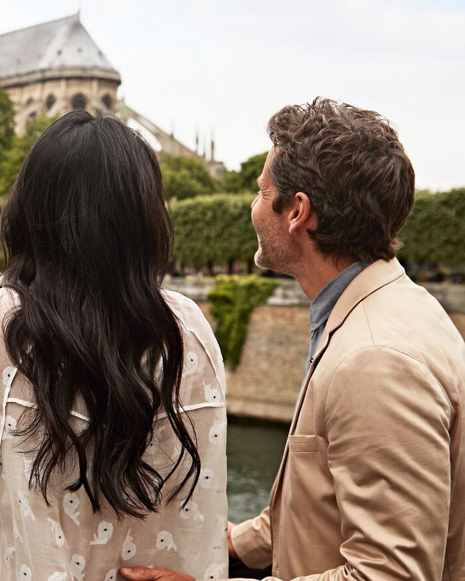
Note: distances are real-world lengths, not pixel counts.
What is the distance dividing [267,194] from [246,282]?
811 inches

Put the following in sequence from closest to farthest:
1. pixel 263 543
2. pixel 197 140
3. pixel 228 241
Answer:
1. pixel 263 543
2. pixel 228 241
3. pixel 197 140

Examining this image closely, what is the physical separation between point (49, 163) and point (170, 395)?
1.36 feet

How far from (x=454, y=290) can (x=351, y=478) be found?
734 inches

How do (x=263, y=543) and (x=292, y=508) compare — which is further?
(x=263, y=543)

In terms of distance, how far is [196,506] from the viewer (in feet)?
5.39

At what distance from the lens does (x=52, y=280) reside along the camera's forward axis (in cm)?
152

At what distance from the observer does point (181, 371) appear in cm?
158

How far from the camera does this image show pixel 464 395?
1585mm

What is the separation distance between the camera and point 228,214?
2603 centimetres

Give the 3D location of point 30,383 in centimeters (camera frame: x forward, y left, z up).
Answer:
(150, 31, -14)

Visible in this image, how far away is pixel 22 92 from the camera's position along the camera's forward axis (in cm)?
5876

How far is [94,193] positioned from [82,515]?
51 centimetres

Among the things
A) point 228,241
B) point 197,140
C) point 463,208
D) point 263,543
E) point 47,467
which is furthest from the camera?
point 197,140

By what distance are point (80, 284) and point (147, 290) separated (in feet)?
0.34

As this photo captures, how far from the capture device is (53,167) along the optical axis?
1546 mm

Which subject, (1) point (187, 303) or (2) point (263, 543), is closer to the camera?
(1) point (187, 303)

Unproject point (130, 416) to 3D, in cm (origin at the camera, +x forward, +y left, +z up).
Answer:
(150, 16, -19)

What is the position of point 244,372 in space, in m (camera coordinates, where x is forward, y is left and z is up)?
(22.13, -0.26, -1.82)

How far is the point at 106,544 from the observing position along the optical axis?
1.57 meters

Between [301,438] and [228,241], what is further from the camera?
[228,241]

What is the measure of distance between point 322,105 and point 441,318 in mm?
413

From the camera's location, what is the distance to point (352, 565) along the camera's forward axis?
1488 millimetres
